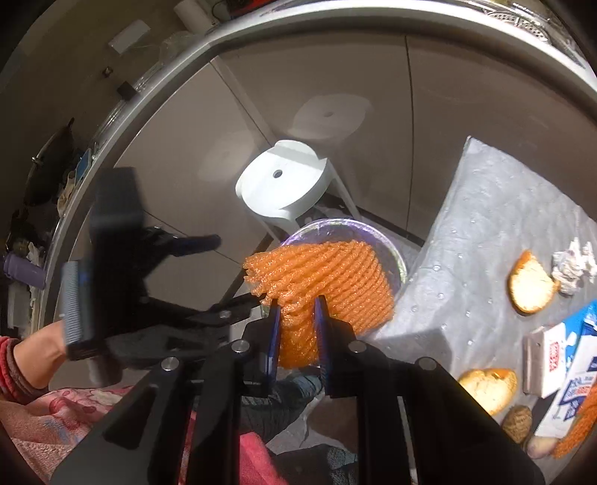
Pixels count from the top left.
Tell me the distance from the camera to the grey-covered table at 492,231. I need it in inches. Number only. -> 6.9
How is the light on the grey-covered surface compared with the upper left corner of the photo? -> Brighter
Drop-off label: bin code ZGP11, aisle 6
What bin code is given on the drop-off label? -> ZGP11
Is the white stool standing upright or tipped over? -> Standing upright
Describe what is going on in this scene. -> A gripper is holding a piece of orange foam netting above a round bin in a kitchen-like room. A white stool stands nearby, and a grey-covered surface on the right holds pieces of bread, a crumpled wrapper and some packaging. Part of a person's arm and clothing can be seen at the lower left.
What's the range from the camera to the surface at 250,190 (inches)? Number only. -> 28.1
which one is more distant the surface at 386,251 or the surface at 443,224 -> surface at 386,251
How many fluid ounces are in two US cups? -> 16 fluid ounces
